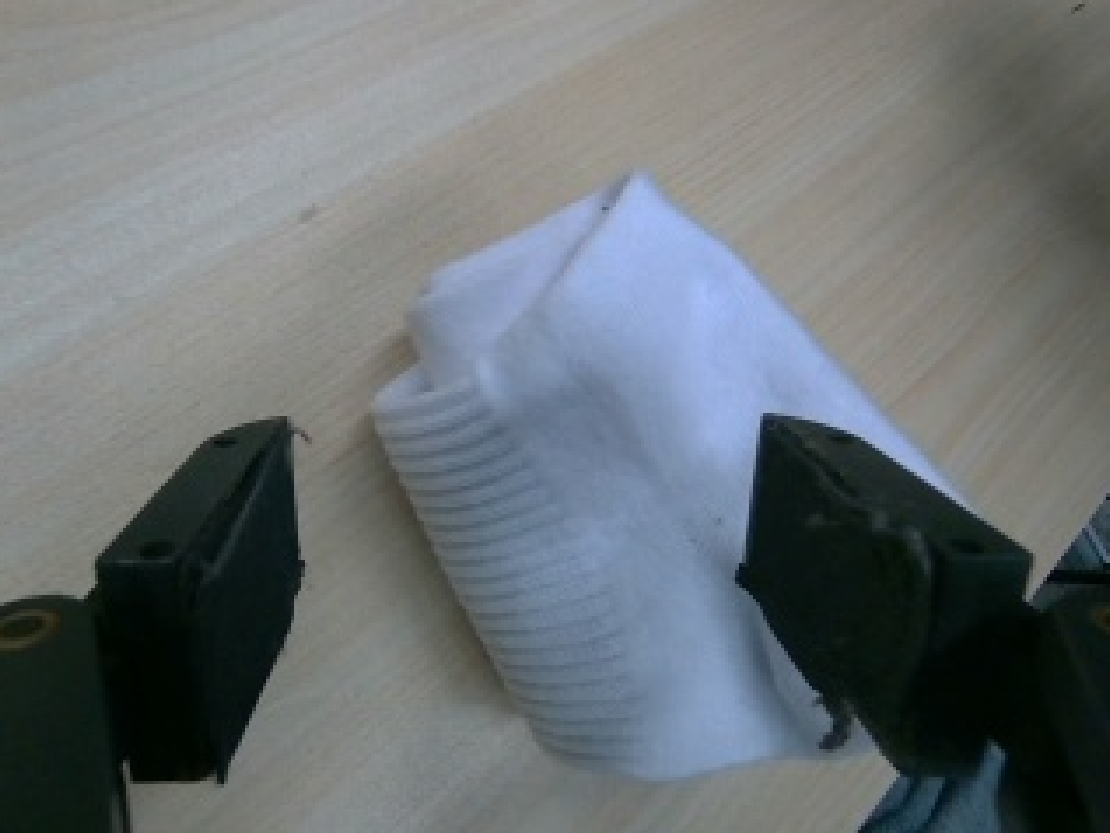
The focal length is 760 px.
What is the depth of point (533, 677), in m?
0.133
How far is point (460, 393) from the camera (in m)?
0.124
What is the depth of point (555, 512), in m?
0.126
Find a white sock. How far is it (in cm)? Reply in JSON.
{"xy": [611, 351], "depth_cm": 12.1}
